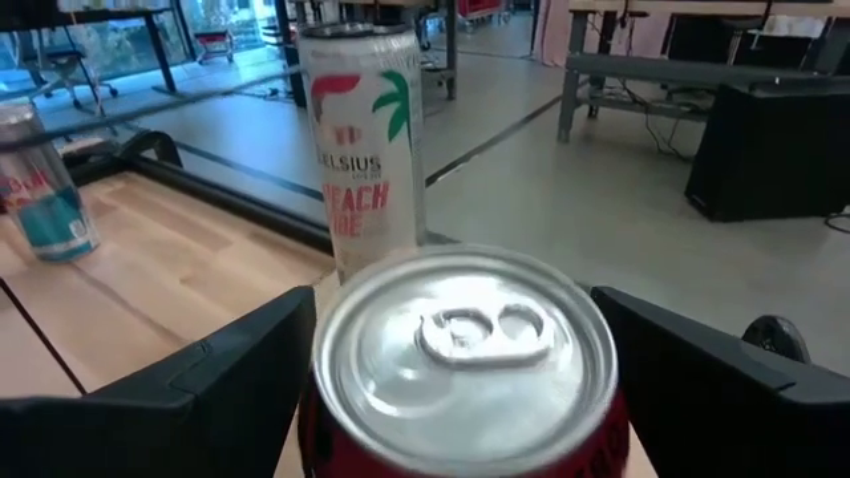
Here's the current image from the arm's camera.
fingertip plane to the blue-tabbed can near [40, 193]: 26.2 centimetres
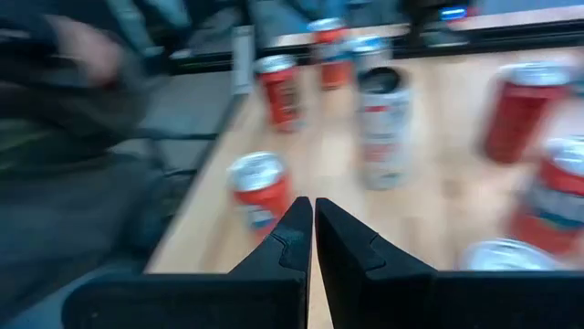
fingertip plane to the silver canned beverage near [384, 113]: 21.9 centimetres
